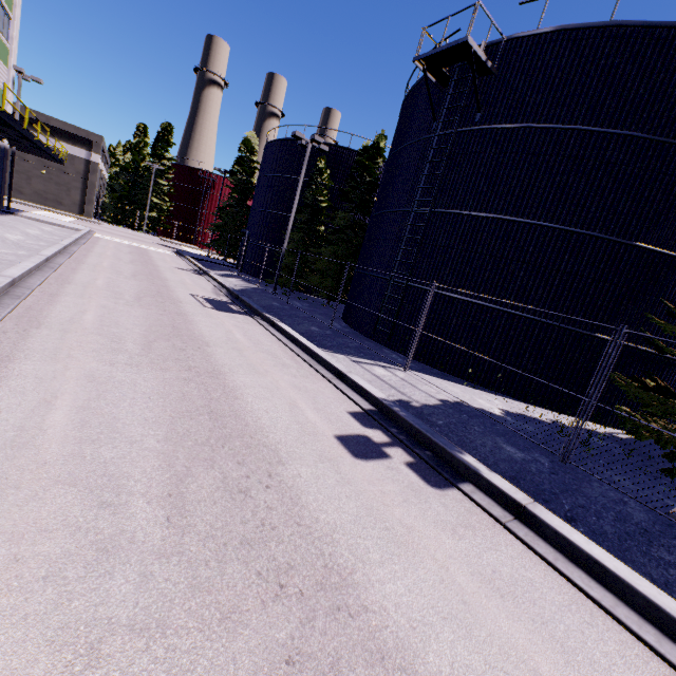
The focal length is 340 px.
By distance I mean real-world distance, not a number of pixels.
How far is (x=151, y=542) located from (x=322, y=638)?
167 centimetres

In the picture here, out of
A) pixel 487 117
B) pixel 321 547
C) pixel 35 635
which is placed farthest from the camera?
pixel 487 117

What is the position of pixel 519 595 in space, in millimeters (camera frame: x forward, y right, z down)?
(3609, 1934, 2747)

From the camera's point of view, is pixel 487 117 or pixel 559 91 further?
pixel 487 117

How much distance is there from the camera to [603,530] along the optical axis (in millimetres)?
5492

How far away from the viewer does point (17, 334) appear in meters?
6.30

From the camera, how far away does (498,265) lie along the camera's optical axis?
12273 millimetres

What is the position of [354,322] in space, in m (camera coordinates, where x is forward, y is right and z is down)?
(17.53, 0.85, -0.79)

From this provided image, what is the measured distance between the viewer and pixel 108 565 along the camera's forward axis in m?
2.72

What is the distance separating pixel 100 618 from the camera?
2.36 m

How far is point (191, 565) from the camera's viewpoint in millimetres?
2912

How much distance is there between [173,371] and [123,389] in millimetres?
1241

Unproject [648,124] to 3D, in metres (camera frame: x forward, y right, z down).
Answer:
(10.43, 9.57, -6.60)

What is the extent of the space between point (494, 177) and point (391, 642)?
13715 mm

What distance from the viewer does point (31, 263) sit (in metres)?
10.9

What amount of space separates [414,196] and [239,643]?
14.8m

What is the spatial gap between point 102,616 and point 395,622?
89.7 inches

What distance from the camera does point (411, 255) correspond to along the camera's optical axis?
14516mm

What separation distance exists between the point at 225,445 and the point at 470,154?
13509 mm

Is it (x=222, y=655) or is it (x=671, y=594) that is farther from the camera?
(x=671, y=594)

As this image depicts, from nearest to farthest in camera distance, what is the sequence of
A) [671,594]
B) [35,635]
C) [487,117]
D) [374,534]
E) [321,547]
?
1. [35,635]
2. [321,547]
3. [374,534]
4. [671,594]
5. [487,117]

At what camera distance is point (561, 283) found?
37.8 feet

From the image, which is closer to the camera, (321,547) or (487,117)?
(321,547)
